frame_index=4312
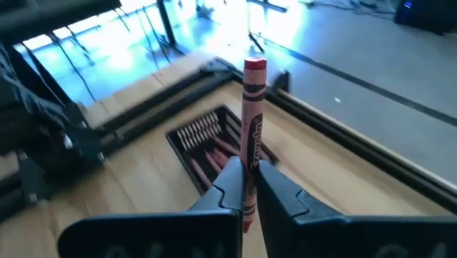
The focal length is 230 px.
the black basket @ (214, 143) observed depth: 0.4 metres
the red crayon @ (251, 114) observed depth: 0.1 metres
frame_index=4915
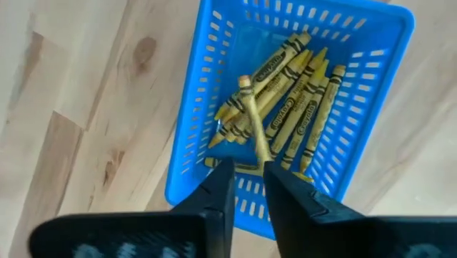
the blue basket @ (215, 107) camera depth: 0.2 metres
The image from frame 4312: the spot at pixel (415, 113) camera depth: 1.5 metres
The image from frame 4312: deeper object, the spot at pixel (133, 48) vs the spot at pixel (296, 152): The spot at pixel (133, 48)
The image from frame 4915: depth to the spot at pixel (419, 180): 0.2 metres
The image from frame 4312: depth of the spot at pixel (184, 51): 2.4 metres
